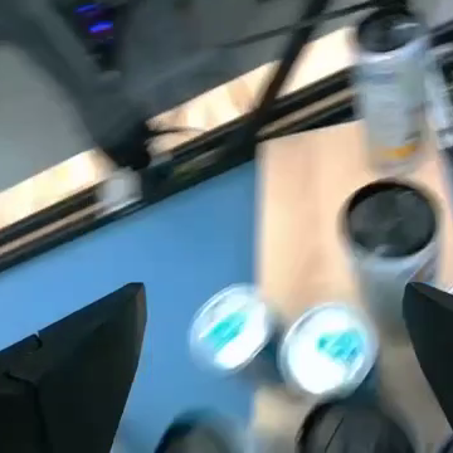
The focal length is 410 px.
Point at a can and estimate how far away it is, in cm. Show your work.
Position in the image: (391, 43)
Edges: (354, 87), (424, 90)
Size in pixels = √((424 - 354)² + (90 - 87)²) = 70 px
Actual size ≈ 6.3 cm
Distance from the camera = focal length × actual size / size in pixels = 410 × 6.3 / 70 = 36.9 cm
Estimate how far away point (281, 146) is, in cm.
52.8
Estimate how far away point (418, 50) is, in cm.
34.1
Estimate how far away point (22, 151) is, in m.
2.482
